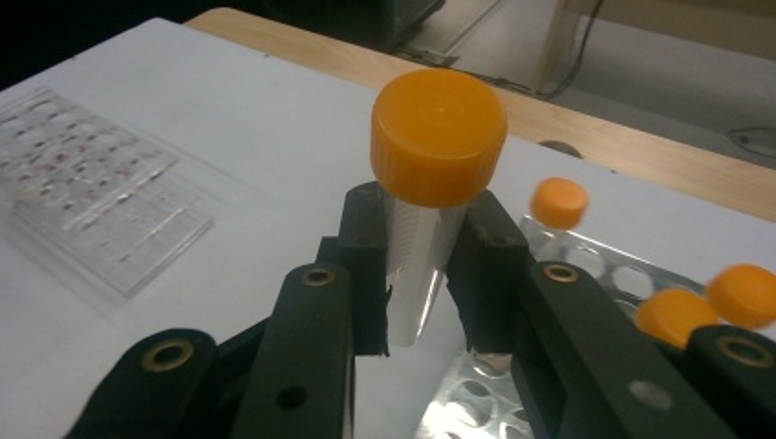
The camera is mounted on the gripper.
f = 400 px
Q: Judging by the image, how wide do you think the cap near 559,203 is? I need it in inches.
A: My estimate is 0.8 in.
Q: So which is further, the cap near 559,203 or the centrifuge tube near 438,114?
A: The cap lies farther out.
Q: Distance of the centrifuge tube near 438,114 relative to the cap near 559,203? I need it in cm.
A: 11.7 cm or so.
